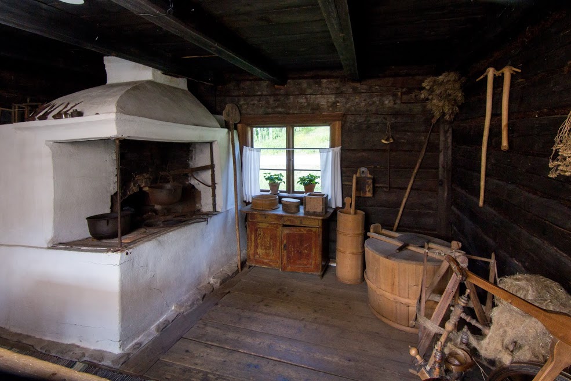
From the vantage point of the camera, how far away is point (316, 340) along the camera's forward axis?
2.98 meters

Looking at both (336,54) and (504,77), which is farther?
(336,54)

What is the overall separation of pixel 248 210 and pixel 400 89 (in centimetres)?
263

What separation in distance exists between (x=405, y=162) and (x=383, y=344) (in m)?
2.41

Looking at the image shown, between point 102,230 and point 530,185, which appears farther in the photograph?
point 102,230

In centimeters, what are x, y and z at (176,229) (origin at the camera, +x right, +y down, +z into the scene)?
(-123, 45, 357)

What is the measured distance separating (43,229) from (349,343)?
121 inches

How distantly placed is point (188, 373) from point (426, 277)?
7.29 feet

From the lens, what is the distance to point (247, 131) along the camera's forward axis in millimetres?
4969

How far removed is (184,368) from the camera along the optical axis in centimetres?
262

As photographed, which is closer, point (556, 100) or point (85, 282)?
point (556, 100)

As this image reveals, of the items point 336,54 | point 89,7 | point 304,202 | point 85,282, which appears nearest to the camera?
point 89,7

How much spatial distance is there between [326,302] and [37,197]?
10.3 feet

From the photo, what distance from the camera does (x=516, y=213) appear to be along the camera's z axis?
2.29m

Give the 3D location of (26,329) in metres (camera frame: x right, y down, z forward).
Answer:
(-2.56, 1.37, 3.12)

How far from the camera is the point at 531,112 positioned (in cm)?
212

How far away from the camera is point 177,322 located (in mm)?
3338

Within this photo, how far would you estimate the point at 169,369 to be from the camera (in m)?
2.62

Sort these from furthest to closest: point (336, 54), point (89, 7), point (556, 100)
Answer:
point (336, 54)
point (89, 7)
point (556, 100)

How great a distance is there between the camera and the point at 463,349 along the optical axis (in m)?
2.15

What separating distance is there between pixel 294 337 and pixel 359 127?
2.86 meters

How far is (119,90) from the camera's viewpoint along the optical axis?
3207 millimetres

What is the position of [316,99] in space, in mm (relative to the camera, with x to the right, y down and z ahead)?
(444, -1315, 4566)
